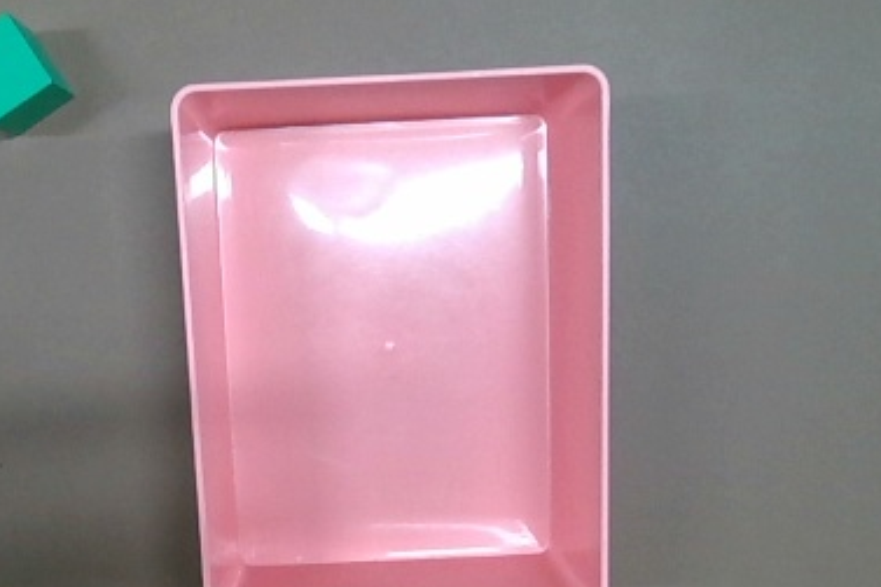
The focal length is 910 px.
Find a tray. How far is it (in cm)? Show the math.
Position in the image: (195, 380)
Endpoints: (190, 363), (608, 343)
Size in the image = sqrt((608 - 190)**2 + (363 - 343)**2) = 418 px
Real size ~ 24.8 cm
Distance from the camera = focal length * real size / size in the image = 910 * 24.8 / 418 = 54.0 cm
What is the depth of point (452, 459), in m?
0.631
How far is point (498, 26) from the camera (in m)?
0.583
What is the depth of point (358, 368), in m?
0.622
